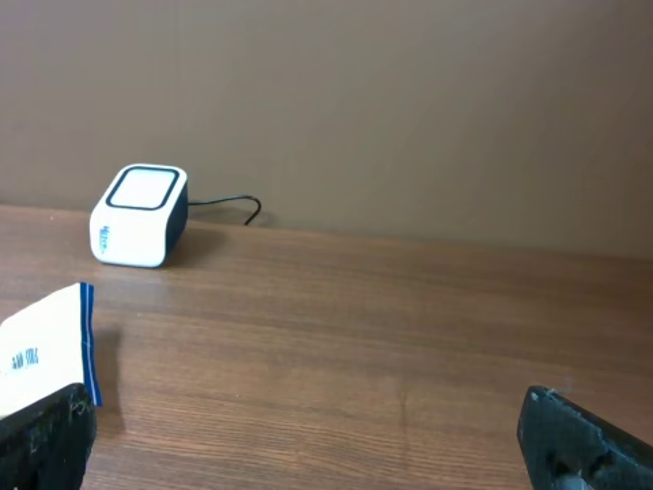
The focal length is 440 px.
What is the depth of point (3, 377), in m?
0.291
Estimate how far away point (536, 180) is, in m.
0.582
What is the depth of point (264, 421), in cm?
32.1
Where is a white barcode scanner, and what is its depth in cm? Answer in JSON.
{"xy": [140, 211], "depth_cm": 50.0}
